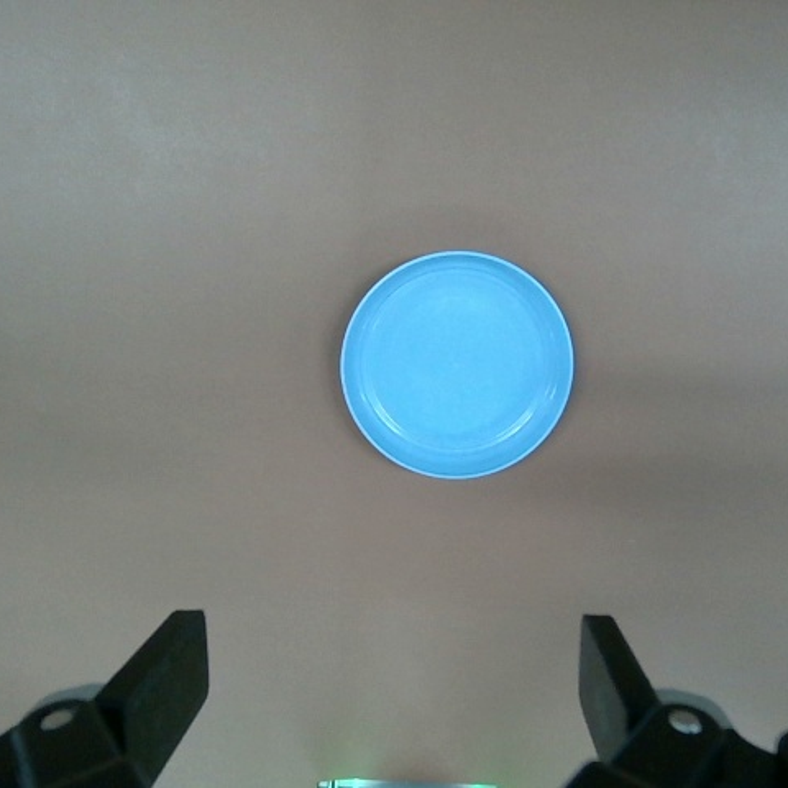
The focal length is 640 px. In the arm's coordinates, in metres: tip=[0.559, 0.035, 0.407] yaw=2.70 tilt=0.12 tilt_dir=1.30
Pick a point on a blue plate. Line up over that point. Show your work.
Blue plate: pixel (458, 348)
Spot straight below the gripper: (416, 359)
Gap right in the picture ≈ 0.037 m
Gap up in the picture ≈ 0.009 m
Picture right, in the arm's axes = (cos(yaw), sin(yaw)) = (cos(2.70), sin(2.70)) = (-0.904, 0.427)
Picture up, in the arm's axes = (-sin(yaw), cos(yaw)) = (-0.427, -0.904)
Move = gap right × picture right + gap up × picture up = 0.037 × (-0.904, 0.427) + 0.009 × (-0.427, -0.904) = (-0.037, 0.008) m
Target = tip + move = (0.559, 0.035) + (-0.037, 0.008) = (0.522, 0.043) m
Length of the move = √((-0.037)² + 0.008²) = 0.038 m
Lined up before the move (within 0.02 m)? 0.038 ≥ 0.02, so no
